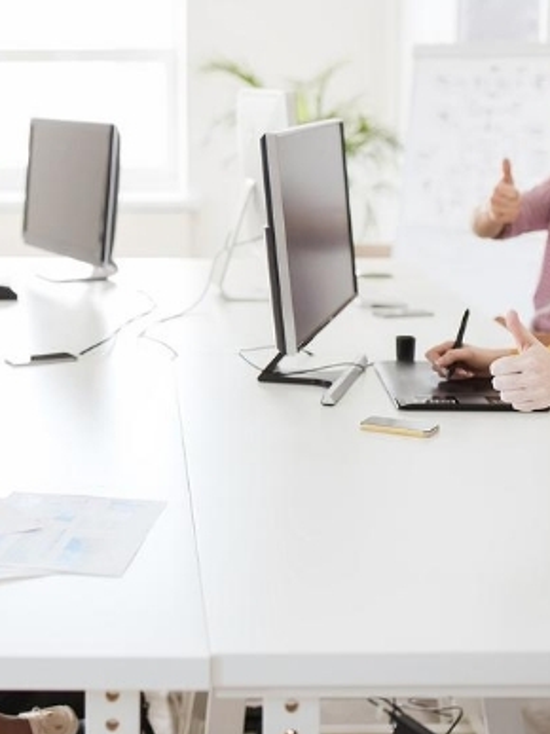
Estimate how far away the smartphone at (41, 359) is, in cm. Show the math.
Edges: (6, 363), (78, 355)
Actual size across the line of sight ≈ 14.8 cm
Size in the image = √((78 − 6)² + (363 − 355)²) = 72 px
Focal length ≈ 1320 px
Distance = focal length × actual size ÷ size in the image = 1320 × 14.8 ÷ 72 = 271.3 cm
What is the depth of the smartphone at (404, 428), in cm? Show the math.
Edges: (360, 422), (438, 432)
Actual size across the line of sight ≈ 12.5 cm
Size in the image = √((438 − 360)² + (432 − 422)²) = 79 px
Distance = focal length × actual size ÷ size in the image = 1320 × 12.5 ÷ 79 = 208.9 cm
